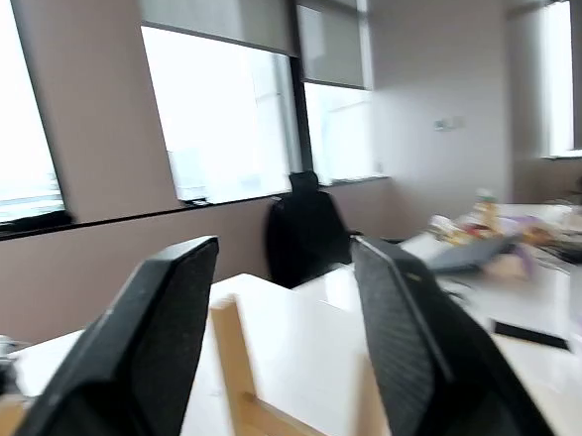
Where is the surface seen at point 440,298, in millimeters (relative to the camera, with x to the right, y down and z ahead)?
(33, 18, 65)

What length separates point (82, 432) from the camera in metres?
0.048

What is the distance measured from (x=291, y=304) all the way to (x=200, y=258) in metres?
0.739

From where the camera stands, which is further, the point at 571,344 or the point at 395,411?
the point at 571,344

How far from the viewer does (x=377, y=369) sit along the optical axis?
0.260 feet

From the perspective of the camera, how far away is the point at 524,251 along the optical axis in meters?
0.853

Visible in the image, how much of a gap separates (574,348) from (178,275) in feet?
2.262

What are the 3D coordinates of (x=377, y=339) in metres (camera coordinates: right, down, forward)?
(0.023, 0.032, 0.079)

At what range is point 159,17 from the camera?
1.564 metres

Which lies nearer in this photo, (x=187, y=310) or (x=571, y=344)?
(x=187, y=310)

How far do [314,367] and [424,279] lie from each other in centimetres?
52.5

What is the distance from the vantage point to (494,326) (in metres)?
0.591

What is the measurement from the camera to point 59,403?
0.045m

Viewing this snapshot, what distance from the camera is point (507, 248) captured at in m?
0.848

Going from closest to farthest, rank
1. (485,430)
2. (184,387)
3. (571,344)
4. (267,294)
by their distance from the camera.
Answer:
1. (485,430)
2. (184,387)
3. (571,344)
4. (267,294)

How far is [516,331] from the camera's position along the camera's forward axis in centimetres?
56.8

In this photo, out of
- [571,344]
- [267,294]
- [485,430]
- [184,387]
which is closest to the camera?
[485,430]

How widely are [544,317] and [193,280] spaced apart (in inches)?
30.77

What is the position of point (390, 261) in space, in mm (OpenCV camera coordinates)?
(25, 11, 75)

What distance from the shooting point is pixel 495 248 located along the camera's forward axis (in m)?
0.834

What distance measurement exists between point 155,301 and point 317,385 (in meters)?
0.498

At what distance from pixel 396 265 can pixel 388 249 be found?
0.010 metres

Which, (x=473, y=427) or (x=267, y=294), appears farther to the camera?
(x=267, y=294)
